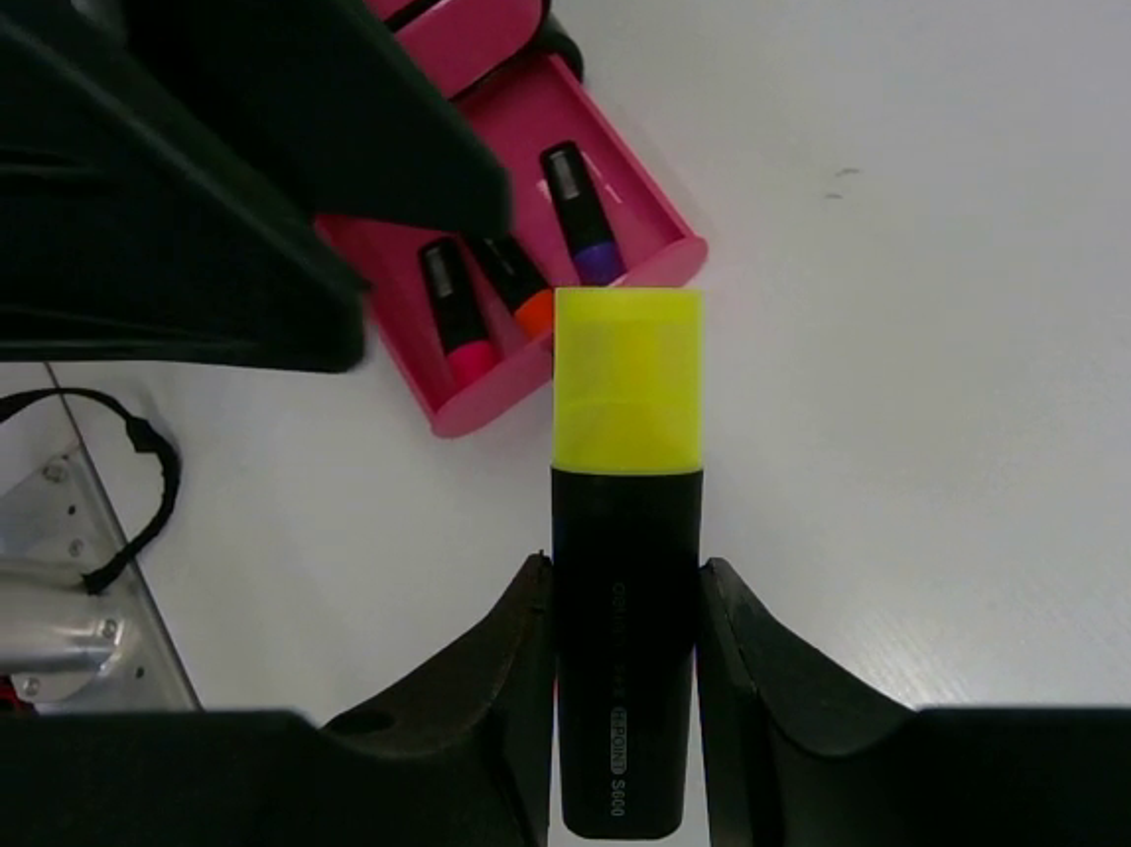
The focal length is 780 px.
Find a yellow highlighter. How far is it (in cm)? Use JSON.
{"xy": [627, 343], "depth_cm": 13.0}
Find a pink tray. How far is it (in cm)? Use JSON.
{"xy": [532, 107], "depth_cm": 46.9}
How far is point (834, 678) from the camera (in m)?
0.088
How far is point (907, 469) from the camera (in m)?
0.389
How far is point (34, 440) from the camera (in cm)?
50.8
